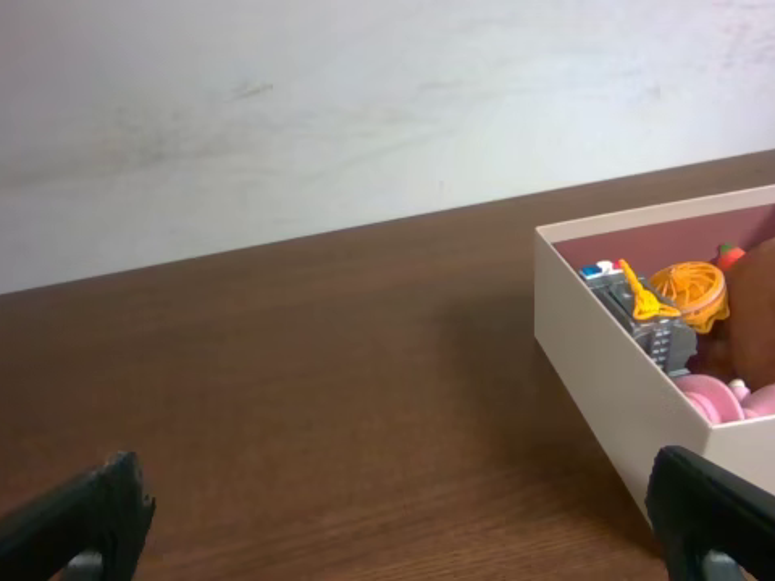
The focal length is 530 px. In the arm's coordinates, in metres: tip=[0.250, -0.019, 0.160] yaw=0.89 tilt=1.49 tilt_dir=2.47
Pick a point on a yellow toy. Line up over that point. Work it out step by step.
Yellow toy: pixel (687, 283)
Going straight down, the gripper lands: below the picture
Gap right in the picture ≈ 0.167 m
Gap up in the picture ≈ 0.224 m
Picture right, in the arm's axes = (cos(yaw), sin(yaw)) = (cos(0.89), sin(0.89)) = (0.629, 0.777)
Picture up, in the arm's axes = (-sin(yaw), cos(yaw)) = (-0.777, 0.629)
Move = gap right × picture right + gap up × picture up = 0.167 × (0.629, 0.777) + 0.224 × (-0.777, 0.629) = (-0.069, 0.271) m
New position = tip + move = (0.250, -0.019) + (-0.069, 0.271) = (0.181, 0.252) m
Length of the move = √((-0.069)² + 0.271²) = 0.280 m
Lined up to begin with (within 0.02 m)? 0.280 ≥ 0.02, so no
